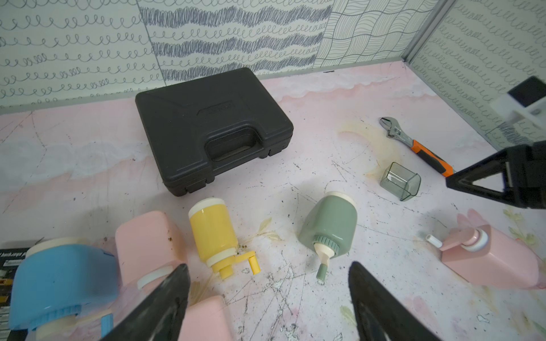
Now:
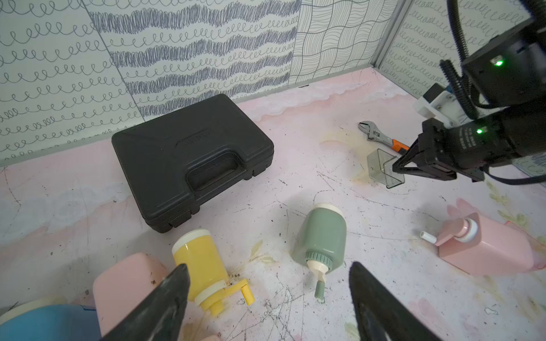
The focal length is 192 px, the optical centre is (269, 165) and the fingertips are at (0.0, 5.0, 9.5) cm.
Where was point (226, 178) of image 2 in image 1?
[243, 153]
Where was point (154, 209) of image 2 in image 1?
[173, 172]
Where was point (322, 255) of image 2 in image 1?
[331, 240]
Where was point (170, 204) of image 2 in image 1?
[189, 170]
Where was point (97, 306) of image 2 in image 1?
[118, 253]
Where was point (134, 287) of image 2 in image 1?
[153, 241]
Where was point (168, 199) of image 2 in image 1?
[187, 165]
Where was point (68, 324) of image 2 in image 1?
[90, 263]
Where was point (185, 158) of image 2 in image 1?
[206, 128]
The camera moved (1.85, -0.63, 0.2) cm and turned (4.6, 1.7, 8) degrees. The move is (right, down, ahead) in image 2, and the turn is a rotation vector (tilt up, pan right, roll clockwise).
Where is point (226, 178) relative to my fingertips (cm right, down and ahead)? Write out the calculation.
Match in image 1: (243, 153)
Lens distortion: small
Without the rotation = (243, 153) rotated by (-4.6, -1.7, -8) degrees = (237, 173)
Shift in x = 237 - 226 = 11 px
Pixels from centre = 237 - 269 = -32 px
Depth = (focal length * move right - pixels from centre * move ahead) / shift = (192 * 1.85 - (-32) * 0.2) / 11 = (355.2 - (-6.4)) / 11 = 361.6 / 11 = 32.9 cm
Right of the camera ≈ -7.3 cm
Down from the camera ≈ 2.0 cm
Offset = (right, down, depth) - fingertips = (-7.3, 2.0, 32.9) - (0.0, 5.0, 9.5) = (-7.3, -3.0, 23.4) cm
If I closed now, would that point be between the fingertips? no
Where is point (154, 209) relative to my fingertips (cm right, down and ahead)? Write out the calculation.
Match in image 1: (173, 172)
Lens distortion: small
Without the rotation = (173, 172) rotated by (-4.6, -1.7, -8) degrees = (168, 202)
Shift in x = 168 - 154 = 14 px
Pixels from centre = 168 - 269 = -101 px
Depth = (focal length * move right - pixels from centre * move ahead) / shift = (192 * 1.85 - (-101) * 0.2) / 14 = (355.2 - (-20.2)) / 14 = 375.4 / 14 = 26.8 cm
Right of the camera ≈ -16.1 cm
Down from the camera ≈ 5.7 cm
Offset = (right, down, depth) - fingertips = (-16.1, 5.7, 26.8) - (0.0, 5.0, 9.5) = (-16.1, 0.7, 17.3) cm
If I closed now, would that point be between the fingertips? no
